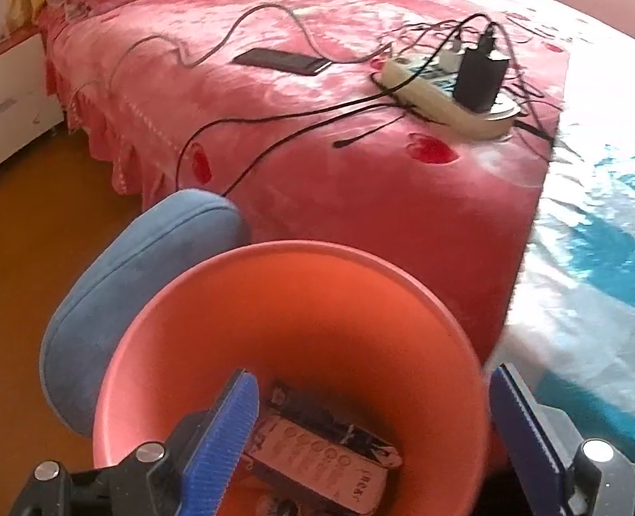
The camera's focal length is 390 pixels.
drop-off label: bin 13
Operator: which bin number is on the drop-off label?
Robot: Bin 13
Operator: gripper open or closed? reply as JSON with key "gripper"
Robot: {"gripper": "open"}
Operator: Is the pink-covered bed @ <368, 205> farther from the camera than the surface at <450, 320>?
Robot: yes
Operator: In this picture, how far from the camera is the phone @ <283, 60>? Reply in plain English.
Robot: Approximately 20.5 inches.
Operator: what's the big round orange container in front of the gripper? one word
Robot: Bucket
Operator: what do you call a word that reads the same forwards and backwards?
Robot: It's called a palindrome.
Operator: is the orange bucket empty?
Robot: No, there are items inside.
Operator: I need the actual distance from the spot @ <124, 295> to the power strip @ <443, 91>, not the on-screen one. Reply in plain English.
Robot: roughly 15.2 inches
